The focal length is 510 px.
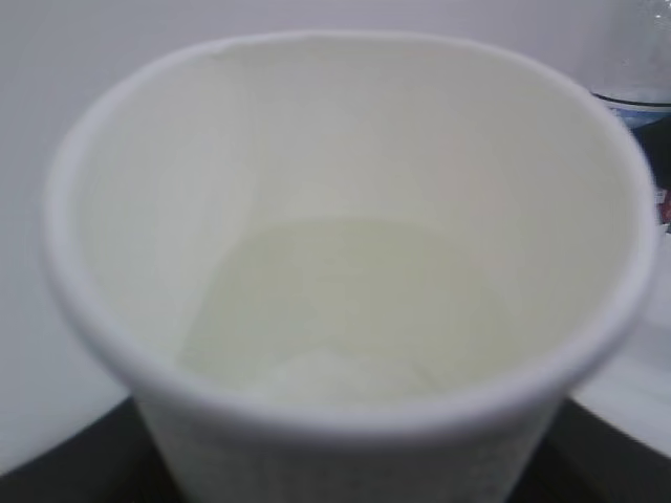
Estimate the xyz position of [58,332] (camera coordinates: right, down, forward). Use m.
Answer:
(-0.202, 0.072, 0.379)

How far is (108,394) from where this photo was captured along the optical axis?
0.426 metres

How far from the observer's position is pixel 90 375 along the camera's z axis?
411 mm

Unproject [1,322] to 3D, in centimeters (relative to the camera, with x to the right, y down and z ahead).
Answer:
(-22.1, 5.8, 34.5)

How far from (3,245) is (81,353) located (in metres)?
0.109

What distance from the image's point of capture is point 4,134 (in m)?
0.313

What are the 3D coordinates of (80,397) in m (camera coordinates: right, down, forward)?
(-0.201, 0.128, 0.410)

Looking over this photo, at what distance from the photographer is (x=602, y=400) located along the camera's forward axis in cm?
36.7

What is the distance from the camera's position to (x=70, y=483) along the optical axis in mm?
63

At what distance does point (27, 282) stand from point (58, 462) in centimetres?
33.2

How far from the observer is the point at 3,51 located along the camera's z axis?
30.5cm

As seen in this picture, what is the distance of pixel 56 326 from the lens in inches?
14.79

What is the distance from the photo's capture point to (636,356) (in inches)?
16.03

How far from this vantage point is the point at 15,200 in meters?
0.329

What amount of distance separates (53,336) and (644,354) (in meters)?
0.448
